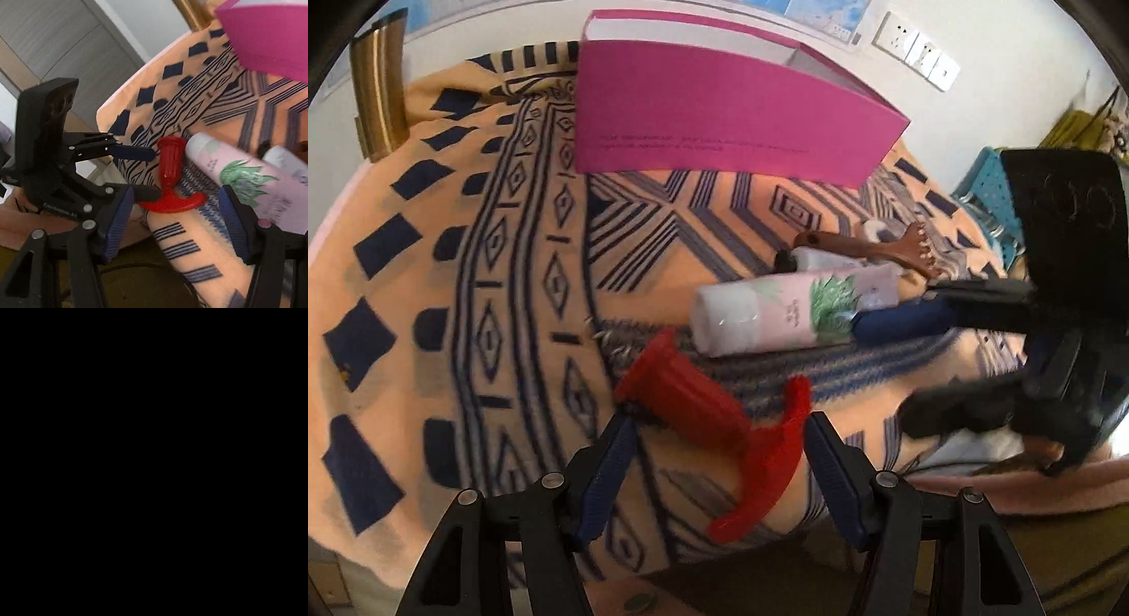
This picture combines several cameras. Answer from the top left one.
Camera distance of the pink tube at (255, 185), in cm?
The pink tube at (255, 185) sits about 11.2 centimetres away.
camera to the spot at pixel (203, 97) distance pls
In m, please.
Approximately 0.240 metres.
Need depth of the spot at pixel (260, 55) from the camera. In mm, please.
Roughly 170 millimetres.
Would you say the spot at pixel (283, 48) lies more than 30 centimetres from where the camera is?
no
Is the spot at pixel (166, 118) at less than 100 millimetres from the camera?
no
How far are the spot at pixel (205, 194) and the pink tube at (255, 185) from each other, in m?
The distance is about 0.051 metres.
